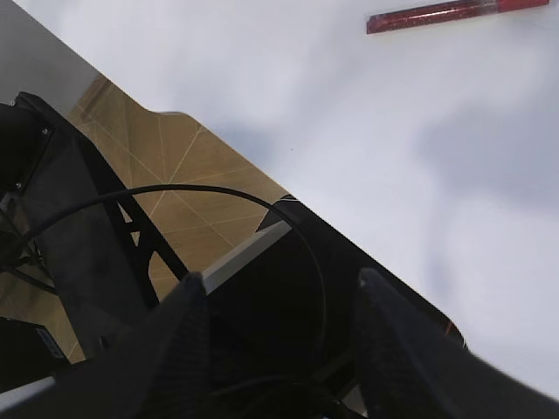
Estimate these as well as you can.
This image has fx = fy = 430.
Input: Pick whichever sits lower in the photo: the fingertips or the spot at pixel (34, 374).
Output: the spot at pixel (34, 374)
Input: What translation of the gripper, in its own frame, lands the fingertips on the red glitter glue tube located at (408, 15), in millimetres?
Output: 110 millimetres to the right; 60 millimetres up; 269 millimetres forward
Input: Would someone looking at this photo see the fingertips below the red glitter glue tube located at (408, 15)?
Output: yes
